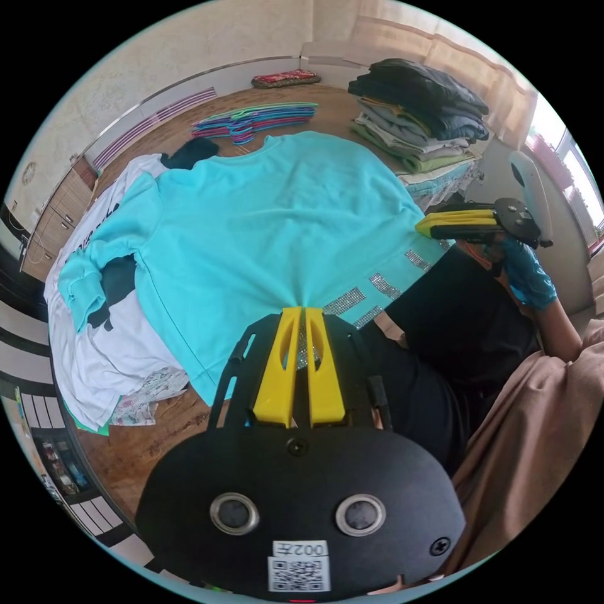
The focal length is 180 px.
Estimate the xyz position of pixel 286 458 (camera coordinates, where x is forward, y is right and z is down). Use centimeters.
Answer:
(4.2, -0.5, 4.6)

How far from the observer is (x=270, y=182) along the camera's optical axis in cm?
33.6

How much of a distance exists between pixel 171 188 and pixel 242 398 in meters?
0.49

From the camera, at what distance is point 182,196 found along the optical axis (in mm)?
301

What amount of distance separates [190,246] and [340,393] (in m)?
0.28

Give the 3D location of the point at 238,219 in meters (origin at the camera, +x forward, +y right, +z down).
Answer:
(0.290, -0.119, -0.160)

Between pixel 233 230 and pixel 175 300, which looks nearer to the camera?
pixel 175 300

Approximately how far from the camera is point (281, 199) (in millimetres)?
302

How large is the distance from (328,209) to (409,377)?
0.30 m

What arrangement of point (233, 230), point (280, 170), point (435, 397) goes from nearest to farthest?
point (435, 397) < point (233, 230) < point (280, 170)

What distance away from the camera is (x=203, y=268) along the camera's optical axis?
8.81 inches

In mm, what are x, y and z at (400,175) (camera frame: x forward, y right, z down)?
(378, 274, -373)

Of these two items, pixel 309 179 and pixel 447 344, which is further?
pixel 309 179

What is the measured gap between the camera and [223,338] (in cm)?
22.5

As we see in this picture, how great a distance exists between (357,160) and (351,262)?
0.956 ft

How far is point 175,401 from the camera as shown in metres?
0.74

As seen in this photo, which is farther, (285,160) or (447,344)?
(285,160)

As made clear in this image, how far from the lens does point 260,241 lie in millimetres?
263

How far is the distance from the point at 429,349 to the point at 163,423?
1.29 metres

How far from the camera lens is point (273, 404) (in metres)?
0.06

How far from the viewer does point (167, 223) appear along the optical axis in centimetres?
23.4

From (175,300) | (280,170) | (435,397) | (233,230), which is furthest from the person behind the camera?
(280,170)

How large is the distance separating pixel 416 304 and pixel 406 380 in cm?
15.1
